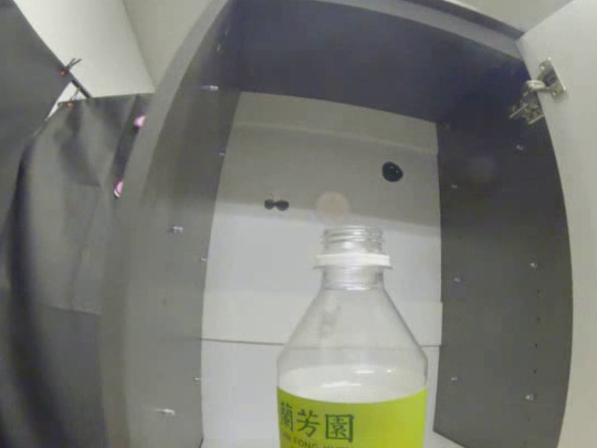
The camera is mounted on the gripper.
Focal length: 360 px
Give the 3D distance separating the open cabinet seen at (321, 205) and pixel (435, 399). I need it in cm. 37.7 cm
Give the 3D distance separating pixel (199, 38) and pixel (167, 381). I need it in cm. 31.9 cm
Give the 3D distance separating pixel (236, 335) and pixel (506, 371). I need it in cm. 33.6 cm
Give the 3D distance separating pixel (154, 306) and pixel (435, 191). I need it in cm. 48.2 cm
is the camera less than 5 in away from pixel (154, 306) No
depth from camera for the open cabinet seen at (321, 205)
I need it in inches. 20.4 in
